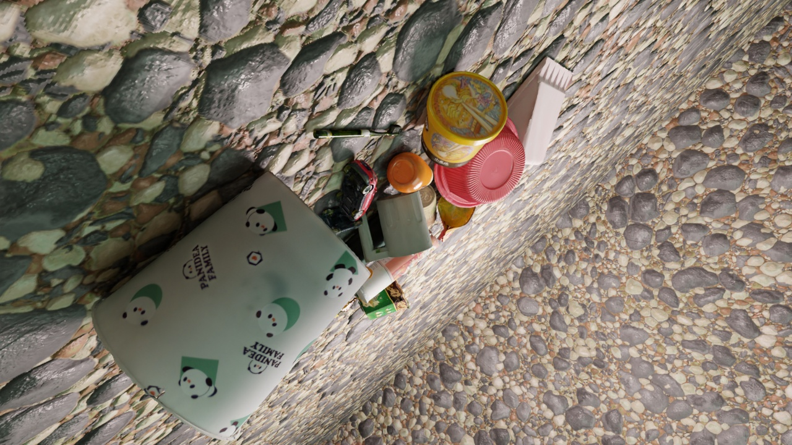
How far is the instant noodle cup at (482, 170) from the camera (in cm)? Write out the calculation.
Opposite edges: (441, 195), (522, 144)
True span ≈ 17.5 cm
Apparent span = sqrt((522 - 441)^2 + (195 - 144)^2) = 96 px
Focal length ≈ 570 px
Distance from the camera = focal length * true span / apparent span = 570 * 17.5 / 96 = 103.9 cm
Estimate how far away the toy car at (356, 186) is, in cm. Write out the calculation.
Opposite edges: (364, 160), (351, 221)
True span ≈ 9.6 cm
Apparent span = sqrt((364 - 351)^2 + (221 - 160)^2) = 62 px
Distance from the camera = focal length * true span / apparent span = 570 * 9.6 / 62 = 88.3 cm
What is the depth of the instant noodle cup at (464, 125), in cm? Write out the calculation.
Opposite edges: (461, 71), (461, 166)
True span ≈ 14.5 cm
Apparent span = 166 - 71 = 95 px
Distance from the camera = focal length * true span / apparent span = 570 * 14.5 / 95 = 87.0 cm
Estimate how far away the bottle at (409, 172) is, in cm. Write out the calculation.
Opposite edges: (386, 173), (433, 174)
True span ≈ 8.1 cm
Apparent span = sqrt((433 - 386)^2 + (174 - 173)^2) = 47 px
Distance from the camera = focal length * true span / apparent span = 570 * 8.1 / 47 = 98.2 cm
